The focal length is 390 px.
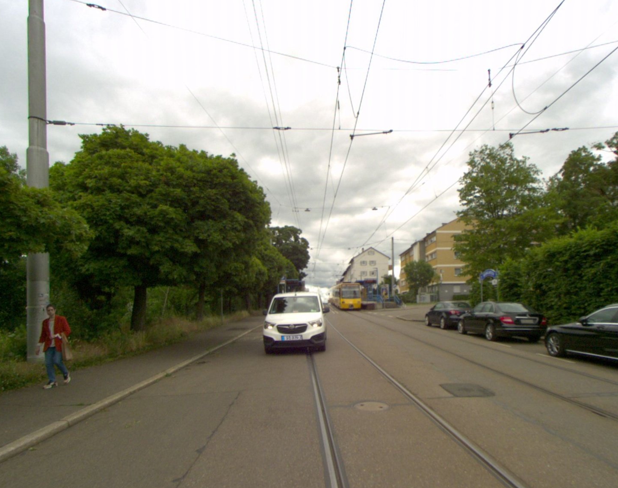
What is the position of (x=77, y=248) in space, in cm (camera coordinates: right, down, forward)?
(-433, 14, 771)

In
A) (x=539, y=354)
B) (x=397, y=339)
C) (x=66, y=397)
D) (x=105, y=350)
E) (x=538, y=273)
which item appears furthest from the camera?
(x=538, y=273)

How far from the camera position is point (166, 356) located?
1197cm

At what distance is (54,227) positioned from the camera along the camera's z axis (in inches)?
262

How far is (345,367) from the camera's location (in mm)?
8942

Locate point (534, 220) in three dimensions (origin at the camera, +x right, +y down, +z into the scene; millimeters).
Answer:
(15053, -1485, 25411)

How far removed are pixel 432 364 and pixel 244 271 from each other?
1415cm

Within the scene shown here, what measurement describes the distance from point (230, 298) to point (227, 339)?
1286 centimetres

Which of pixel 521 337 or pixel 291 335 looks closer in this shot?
pixel 291 335

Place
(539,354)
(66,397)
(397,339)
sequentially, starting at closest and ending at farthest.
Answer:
(66,397)
(539,354)
(397,339)

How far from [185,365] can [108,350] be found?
7.72ft

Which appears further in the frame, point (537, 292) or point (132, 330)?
point (537, 292)

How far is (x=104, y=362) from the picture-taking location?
1045 cm

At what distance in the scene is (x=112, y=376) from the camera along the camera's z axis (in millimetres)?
8543

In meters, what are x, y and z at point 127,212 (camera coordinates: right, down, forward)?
(-4.63, -0.72, 10.63)

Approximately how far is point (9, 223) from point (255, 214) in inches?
286

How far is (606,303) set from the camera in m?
12.8

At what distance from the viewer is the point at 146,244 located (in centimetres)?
1076

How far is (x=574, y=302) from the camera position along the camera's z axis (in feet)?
48.4

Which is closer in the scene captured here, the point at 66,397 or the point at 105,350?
the point at 66,397

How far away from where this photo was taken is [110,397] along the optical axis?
7014mm

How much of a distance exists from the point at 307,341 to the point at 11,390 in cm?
628

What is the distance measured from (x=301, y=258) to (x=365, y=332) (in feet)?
197
